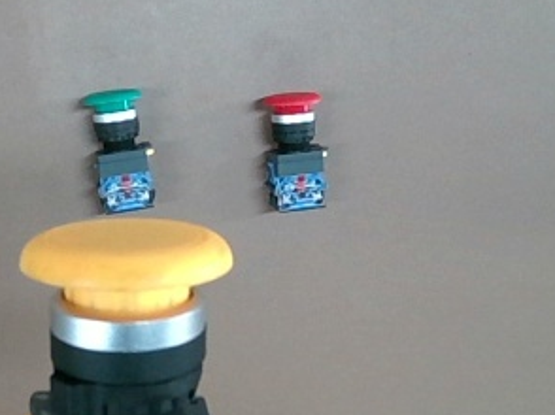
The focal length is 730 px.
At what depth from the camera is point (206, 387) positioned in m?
0.533

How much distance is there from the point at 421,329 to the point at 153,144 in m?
0.249

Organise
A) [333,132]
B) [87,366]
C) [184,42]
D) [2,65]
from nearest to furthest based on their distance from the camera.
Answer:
[87,366], [2,65], [184,42], [333,132]

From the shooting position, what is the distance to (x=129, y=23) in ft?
1.564

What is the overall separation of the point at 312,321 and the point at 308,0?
0.229 m

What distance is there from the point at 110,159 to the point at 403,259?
0.761 ft

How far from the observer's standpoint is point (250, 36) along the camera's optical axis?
1.643 feet

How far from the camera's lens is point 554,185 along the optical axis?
0.584 metres

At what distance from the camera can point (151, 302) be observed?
0.446ft

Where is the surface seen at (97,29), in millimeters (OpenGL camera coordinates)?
(-119, 118, -472)

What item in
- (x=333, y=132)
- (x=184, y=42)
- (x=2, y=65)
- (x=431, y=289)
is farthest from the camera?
(x=431, y=289)

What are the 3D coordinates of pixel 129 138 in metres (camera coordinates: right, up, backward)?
(-0.097, 0.045, -0.470)

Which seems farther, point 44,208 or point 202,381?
point 202,381

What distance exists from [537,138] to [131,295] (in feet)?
1.622

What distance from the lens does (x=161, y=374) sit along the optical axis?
134 millimetres

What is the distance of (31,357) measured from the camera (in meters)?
0.493

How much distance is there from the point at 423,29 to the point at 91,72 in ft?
0.771

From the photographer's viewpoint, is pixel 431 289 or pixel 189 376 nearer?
pixel 189 376

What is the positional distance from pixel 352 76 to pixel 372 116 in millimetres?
32

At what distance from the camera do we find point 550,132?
1.888 feet

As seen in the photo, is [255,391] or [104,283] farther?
[255,391]

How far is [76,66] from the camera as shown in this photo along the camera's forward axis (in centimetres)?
47.1

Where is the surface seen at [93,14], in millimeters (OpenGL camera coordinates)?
(-121, 127, -469)
